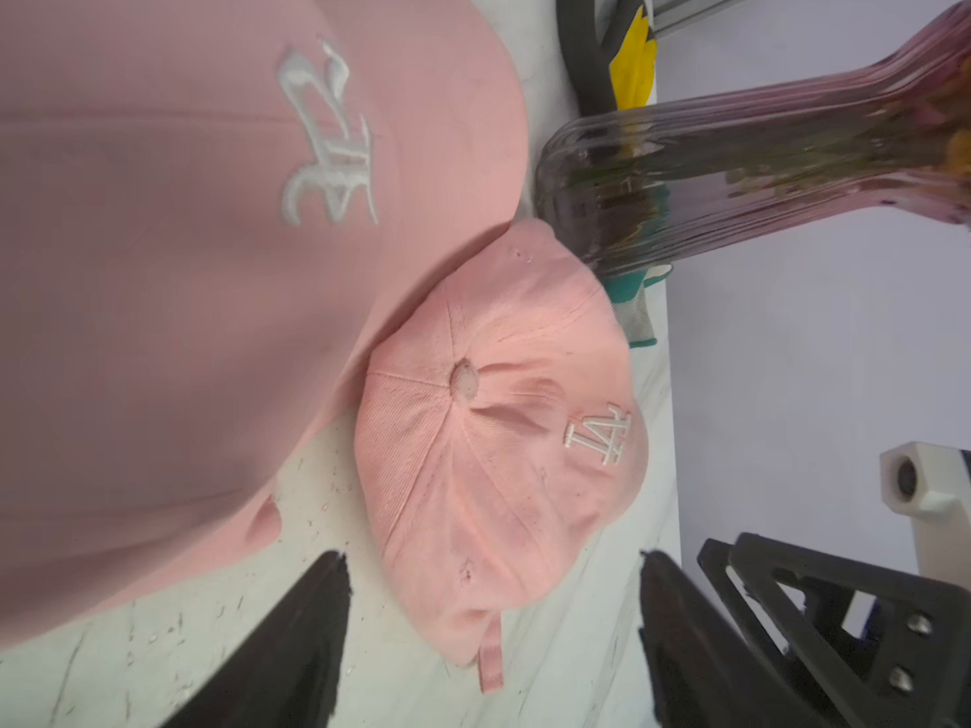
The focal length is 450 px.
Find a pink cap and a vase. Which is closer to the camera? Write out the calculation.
Pink cap: at (498, 432), depth ≈ 19.3 cm
Vase: at (671, 180), depth ≈ 25.6 cm
Depths: 19.3 < 25.6
Closer: pink cap
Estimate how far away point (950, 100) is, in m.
0.179
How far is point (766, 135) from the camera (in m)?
0.228
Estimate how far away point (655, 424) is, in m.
0.465
